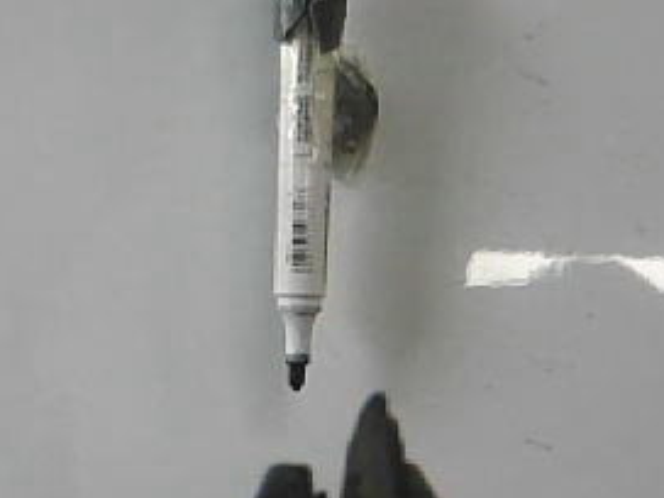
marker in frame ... True
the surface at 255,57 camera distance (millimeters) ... 365
